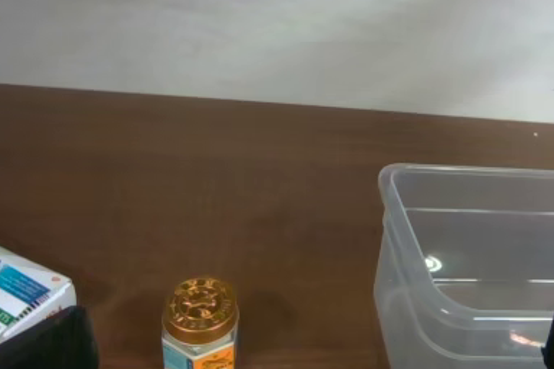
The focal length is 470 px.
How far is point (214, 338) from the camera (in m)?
0.241
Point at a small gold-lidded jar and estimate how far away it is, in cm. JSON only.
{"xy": [201, 306], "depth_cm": 24.6}
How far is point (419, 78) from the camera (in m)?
0.630
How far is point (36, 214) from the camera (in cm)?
37.5
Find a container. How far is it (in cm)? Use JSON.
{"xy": [508, 241], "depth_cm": 34.8}
